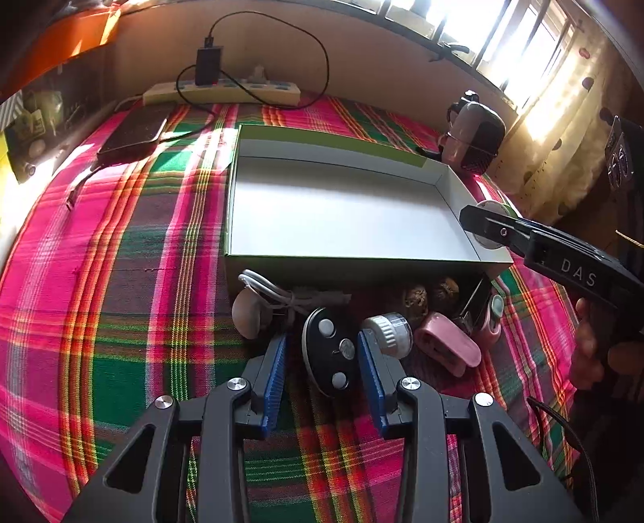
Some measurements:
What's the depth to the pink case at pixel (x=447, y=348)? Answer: 13.0 centimetres.
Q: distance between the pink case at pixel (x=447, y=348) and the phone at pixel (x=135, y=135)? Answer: 34.2 centimetres.
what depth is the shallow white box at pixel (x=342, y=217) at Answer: 19.5 centimetres.
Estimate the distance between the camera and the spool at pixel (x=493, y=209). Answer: 13.3 centimetres.
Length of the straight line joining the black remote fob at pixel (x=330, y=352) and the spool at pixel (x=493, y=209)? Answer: 13.8 centimetres.
